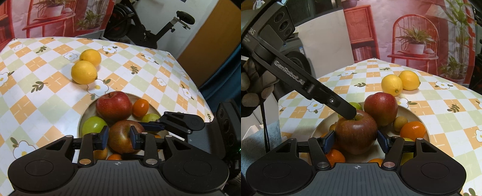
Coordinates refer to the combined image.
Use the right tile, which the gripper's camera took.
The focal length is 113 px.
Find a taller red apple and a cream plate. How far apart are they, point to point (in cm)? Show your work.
Taller red apple: pixel (381, 108), depth ≈ 16.8 cm
Cream plate: pixel (414, 114), depth ≈ 18.5 cm
Difference in the image plane ≈ 6.8 cm
Depth difference = 18.5 − 16.8 = 1.7 cm
Distance = √(difference in the image plane² + depth difference²) = √(6.8² + 1.7²) = 7.0 cm
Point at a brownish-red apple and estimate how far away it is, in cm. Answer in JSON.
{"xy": [356, 134], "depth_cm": 12.1}
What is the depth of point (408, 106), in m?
0.25
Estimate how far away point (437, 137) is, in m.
0.16
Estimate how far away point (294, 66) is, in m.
0.08
